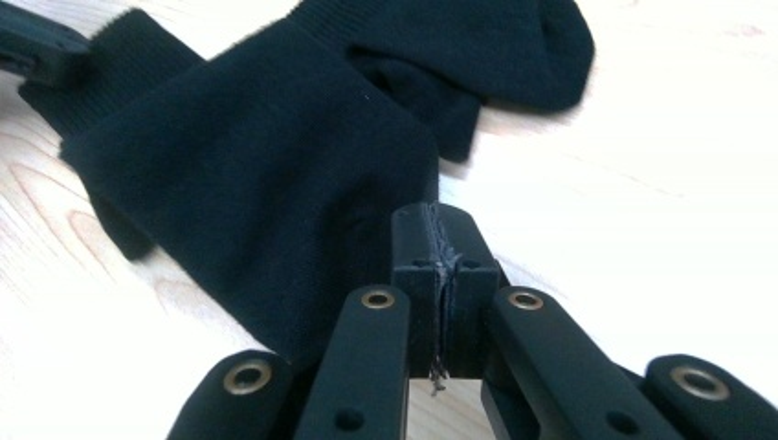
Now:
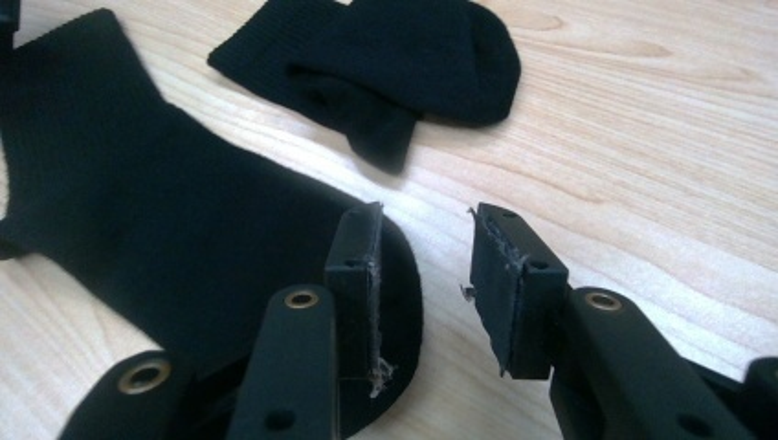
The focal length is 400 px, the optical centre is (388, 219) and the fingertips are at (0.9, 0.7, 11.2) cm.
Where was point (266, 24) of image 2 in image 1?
[320, 5]
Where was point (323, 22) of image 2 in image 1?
[380, 2]
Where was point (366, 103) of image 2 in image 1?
[430, 87]
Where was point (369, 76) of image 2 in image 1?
[434, 58]
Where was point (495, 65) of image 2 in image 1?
[567, 47]
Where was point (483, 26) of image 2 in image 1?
[552, 5]
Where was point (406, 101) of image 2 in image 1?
[472, 86]
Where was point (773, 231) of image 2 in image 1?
out of view
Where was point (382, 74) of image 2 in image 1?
[447, 56]
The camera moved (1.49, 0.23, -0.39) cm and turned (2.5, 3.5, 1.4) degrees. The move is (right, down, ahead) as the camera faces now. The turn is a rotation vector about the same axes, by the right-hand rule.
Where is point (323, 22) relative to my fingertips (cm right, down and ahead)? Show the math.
In image 1: (380, 2)
Lens distortion: small
Without the rotation = (380, 2) rotated by (-2.5, -3.5, -1.4) degrees = (351, 24)
Disparity in x = 351 - 323 = 28 px
Pixels from centre = 351 - 388 = -37 px
Depth = (focal length * move right - pixels from centre * move ahead) / disparity = (400 * 1.49 - (-37) * (-0.39)) / 28 = (596 - 14.43) / 28 = 581.57 / 28 = 20.8 cm
Right of the camera = (x - centre x) * depth / focal length = (323 - 388) * 20.8 / 400 = -3.4 cm
Down from the camera = (y - centre y) * depth / focal length = (22 - 219) * 20.8 / 400 = -10.2 cm
Offset = (right, down, depth) - fingertips = (-3.4, -10.2, 20.8) - (0.9, 0.7, 11.2) = (-4.3, -10.9, 9.6) cm
Between the fingers? no
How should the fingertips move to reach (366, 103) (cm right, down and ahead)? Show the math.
In image 1: (430, 87)
Lens distortion: small
Without the rotation = (430, 87) rotated by (-2.5, -3.5, -1.4) degrees = (402, 106)
Disparity in x = 402 - 366 = 36 px
Pixels from centre = 402 - 388 = 14 px
Depth = (focal length * move right - pixels from centre * move ahead) / disparity = (400 * 1.49 - 14 * (-0.39)) / 36 = (596 - (-5.46)) / 36 = 601.46 / 36 = 16.7 cm
Right of the camera = (x - centre x) * depth / focal length = (366 - 388) * 16.7 / 400 = -0.9 cm
Down from the camera = (y - centre y) * depth / focal length = (103 - 219) * 16.7 / 400 = -4.8 cm
Offset = (right, down, depth) - fingertips = (-0.9, -4.8, 16.7) - (0.9, 0.7, 11.2) = (-1.8, -5.5, 5.5) cm
Between the fingers? no
